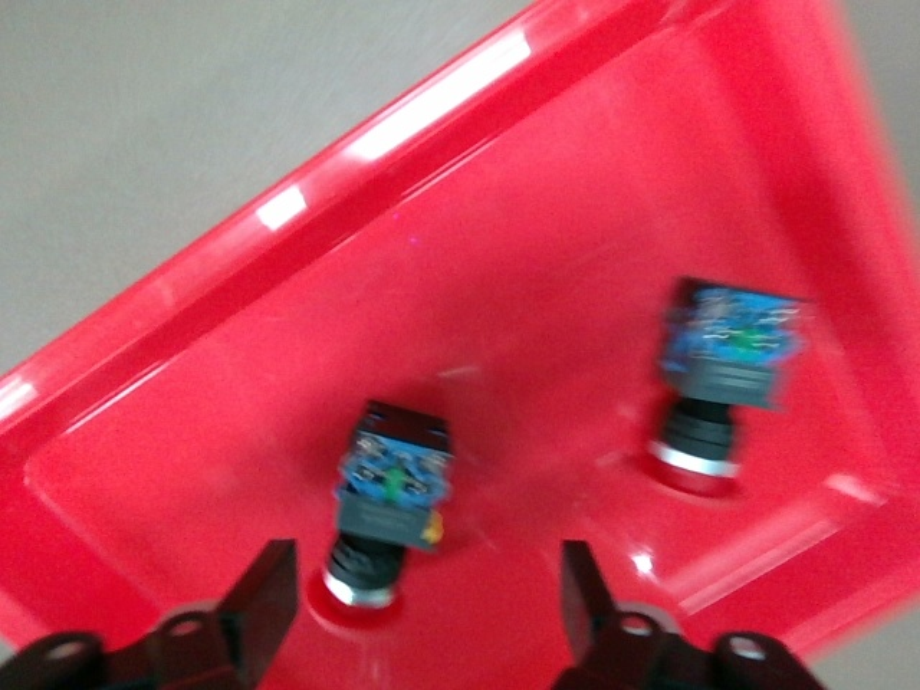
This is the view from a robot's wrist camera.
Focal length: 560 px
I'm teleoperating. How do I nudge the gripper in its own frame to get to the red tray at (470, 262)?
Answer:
Right: 1.2 cm; up: 9.0 cm; forward: 4.1 cm
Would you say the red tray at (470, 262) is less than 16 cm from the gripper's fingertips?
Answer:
Yes
